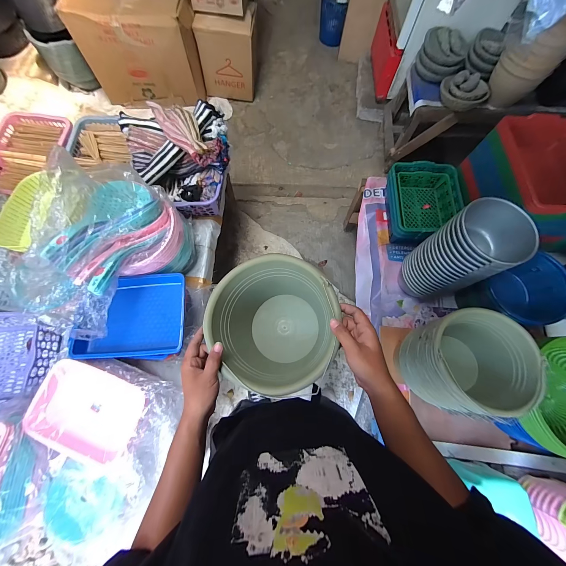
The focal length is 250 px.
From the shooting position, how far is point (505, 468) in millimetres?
844

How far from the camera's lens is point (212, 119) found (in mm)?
962

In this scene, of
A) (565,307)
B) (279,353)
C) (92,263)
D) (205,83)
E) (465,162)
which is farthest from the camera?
(205,83)

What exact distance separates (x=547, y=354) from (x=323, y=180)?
144.6 cm

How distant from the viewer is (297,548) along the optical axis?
0.711 ft

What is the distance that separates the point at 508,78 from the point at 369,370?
1722 mm

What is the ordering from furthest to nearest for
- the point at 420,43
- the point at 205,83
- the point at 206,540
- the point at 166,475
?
1. the point at 205,83
2. the point at 420,43
3. the point at 166,475
4. the point at 206,540

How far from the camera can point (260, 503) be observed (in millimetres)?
278

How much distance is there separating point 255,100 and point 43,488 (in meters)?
2.29

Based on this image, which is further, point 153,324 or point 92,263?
point 153,324

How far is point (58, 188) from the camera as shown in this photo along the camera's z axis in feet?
1.86

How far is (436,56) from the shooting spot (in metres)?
1.29

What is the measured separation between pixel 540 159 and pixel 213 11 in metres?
1.78

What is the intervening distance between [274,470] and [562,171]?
4.477 ft

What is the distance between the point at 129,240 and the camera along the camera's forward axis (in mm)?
738

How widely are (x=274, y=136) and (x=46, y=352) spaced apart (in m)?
1.70

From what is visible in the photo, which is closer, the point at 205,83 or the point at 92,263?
the point at 92,263

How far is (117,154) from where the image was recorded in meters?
1.10

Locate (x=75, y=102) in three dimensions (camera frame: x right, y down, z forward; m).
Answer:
(-1.416, -1.234, 1.686)

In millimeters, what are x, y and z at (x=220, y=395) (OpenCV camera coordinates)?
(-320, 572, 1257)

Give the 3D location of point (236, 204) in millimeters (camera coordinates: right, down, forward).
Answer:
(-295, -503, 1575)

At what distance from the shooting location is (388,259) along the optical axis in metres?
1.06
